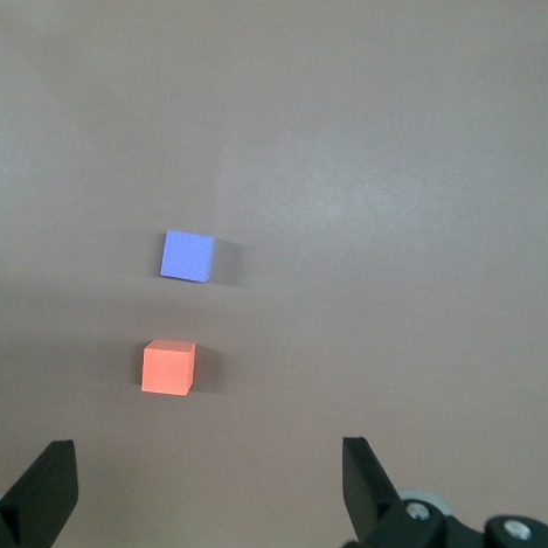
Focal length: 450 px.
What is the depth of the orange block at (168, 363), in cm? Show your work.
Actual size ≈ 7.3 cm
Opposite edges: (166, 392), (170, 340)
Size in pixels = √((170 − 166)² + (392 − 340)²) = 52 px
Distance from the camera = focal length × actual size / size in pixels = 450 × 7.3 / 52 = 63.2 cm
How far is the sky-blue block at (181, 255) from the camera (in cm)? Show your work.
Actual size ≈ 6.4 cm
Opposite edges: (164, 252), (211, 260)
Size in pixels = √((211 − 164)² + (260 − 252)²) = 48 px
Distance from the camera = focal length × actual size / size in pixels = 450 × 6.4 / 48 = 60.0 cm
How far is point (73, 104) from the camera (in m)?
0.65
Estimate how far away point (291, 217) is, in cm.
64.9
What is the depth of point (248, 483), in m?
0.69
